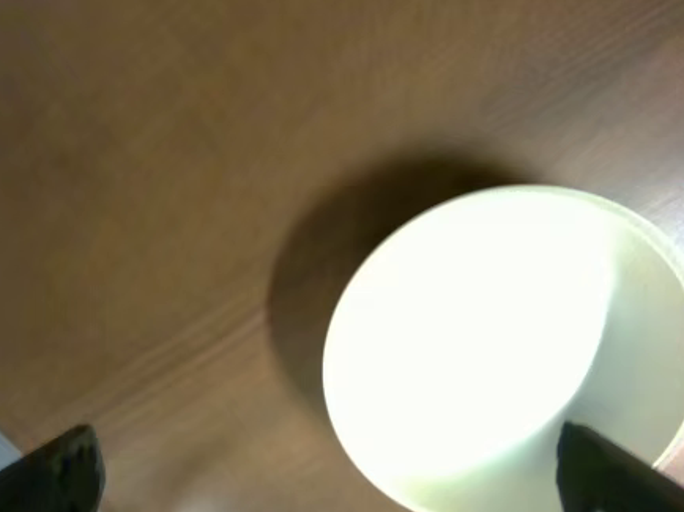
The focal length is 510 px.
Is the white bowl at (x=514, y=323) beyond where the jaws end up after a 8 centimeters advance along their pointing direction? Yes.
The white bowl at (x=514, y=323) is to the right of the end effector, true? Yes.
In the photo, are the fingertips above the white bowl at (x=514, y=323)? No.
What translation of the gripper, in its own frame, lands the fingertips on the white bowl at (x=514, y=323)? 12.0 centimeters right, 9.3 centimeters down, 20.3 centimeters forward.
